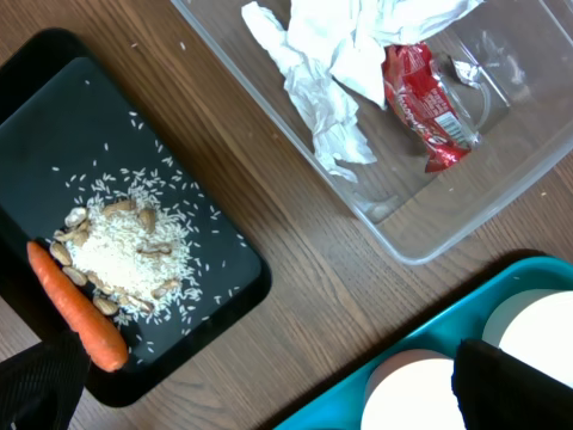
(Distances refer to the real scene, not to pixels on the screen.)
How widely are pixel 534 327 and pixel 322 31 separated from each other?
11.16 inches

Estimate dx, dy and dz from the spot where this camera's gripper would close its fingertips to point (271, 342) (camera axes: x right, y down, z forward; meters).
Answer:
(-0.009, 0.083, 0.260)

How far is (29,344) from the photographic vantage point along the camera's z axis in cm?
34.8

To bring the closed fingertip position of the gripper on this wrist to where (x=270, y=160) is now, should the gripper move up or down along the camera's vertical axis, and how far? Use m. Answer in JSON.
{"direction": "up", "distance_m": 0.081}

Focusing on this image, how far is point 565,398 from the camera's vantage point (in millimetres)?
66

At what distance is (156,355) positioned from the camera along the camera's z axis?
350 millimetres

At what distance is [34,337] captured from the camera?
1.141 ft

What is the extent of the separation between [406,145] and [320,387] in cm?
23.3

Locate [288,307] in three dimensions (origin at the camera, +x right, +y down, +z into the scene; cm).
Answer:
(0.1, 8.4, 35.2)

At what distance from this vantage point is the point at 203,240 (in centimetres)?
33.9

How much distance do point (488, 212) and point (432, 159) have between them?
57 mm

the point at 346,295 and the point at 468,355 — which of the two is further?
the point at 346,295

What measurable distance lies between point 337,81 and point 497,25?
5.15 inches

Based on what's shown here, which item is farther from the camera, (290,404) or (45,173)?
(290,404)

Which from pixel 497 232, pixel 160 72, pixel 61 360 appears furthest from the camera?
pixel 497 232

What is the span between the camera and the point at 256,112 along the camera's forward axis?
333 mm

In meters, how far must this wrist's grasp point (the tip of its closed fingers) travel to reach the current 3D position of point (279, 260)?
0.252

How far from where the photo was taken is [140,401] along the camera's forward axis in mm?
358

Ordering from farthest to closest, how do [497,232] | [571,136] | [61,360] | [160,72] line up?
[497,232], [160,72], [571,136], [61,360]

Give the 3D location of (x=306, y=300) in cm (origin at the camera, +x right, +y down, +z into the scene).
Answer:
(1.7, 7.7, 35.2)

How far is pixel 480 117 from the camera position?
336mm

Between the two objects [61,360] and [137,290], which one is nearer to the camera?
[61,360]

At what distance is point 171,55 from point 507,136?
29.8 centimetres

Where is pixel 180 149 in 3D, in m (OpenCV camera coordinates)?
(-0.092, -0.056, 0.334)

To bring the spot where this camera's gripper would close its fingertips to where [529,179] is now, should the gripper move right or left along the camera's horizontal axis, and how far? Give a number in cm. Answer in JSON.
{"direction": "right", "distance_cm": 15.5}

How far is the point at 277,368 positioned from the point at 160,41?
0.307 meters

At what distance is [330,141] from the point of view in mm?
301
